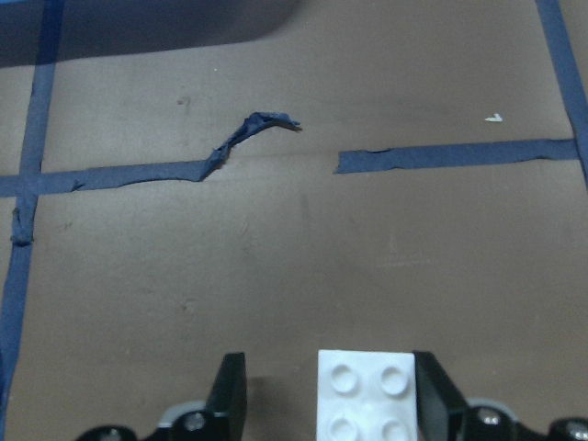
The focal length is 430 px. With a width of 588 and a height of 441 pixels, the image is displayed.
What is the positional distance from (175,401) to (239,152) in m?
0.103

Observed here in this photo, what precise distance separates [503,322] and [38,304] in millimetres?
183

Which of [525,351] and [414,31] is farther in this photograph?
[414,31]

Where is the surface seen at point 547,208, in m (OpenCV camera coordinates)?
(0.101, -0.005, 0.172)

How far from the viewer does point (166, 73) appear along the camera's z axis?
200mm

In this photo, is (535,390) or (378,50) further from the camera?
(378,50)

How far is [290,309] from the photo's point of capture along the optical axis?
6.55 inches

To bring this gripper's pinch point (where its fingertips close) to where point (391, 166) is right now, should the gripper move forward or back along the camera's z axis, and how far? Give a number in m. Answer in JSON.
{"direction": "forward", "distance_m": 0.021}

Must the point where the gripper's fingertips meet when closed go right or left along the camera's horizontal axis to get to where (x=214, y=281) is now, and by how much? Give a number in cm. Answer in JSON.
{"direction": "left", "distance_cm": 4.4}

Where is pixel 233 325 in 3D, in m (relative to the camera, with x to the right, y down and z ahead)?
(-0.024, 0.041, 0.166)

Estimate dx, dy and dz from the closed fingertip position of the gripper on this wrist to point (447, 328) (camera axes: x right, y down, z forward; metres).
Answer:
(0.046, -0.017, 0.001)

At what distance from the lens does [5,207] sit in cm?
18.5

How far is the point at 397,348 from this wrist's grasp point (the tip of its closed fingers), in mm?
28

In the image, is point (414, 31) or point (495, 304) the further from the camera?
point (414, 31)

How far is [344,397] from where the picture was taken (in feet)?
0.454

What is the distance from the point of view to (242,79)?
0.646 feet

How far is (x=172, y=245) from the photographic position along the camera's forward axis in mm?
176

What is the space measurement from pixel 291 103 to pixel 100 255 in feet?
0.344

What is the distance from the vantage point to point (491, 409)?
11.0cm

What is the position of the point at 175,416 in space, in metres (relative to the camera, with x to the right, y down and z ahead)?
(-0.045, 0.072, 0.157)

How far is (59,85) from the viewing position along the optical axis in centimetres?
20.1

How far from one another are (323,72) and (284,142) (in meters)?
0.040

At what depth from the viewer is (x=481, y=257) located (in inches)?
6.61

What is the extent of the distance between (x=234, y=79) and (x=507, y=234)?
136 mm

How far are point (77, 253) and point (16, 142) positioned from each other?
0.207 ft
